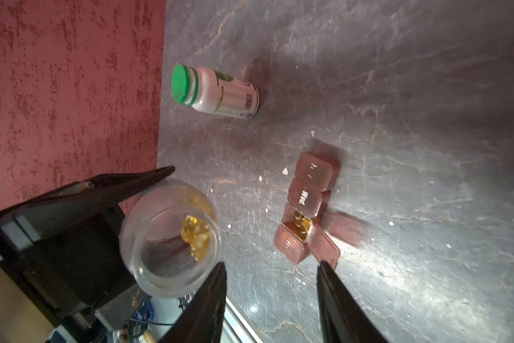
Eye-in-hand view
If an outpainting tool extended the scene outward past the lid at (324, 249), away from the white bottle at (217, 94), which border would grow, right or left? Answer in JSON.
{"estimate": "right"}

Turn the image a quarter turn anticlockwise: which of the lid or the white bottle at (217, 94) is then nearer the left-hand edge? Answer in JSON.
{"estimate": "the white bottle"}

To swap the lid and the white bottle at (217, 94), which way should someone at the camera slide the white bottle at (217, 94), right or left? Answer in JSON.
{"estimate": "right"}

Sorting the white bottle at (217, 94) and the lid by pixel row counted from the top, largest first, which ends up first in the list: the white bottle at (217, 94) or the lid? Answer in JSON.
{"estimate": "the lid"}

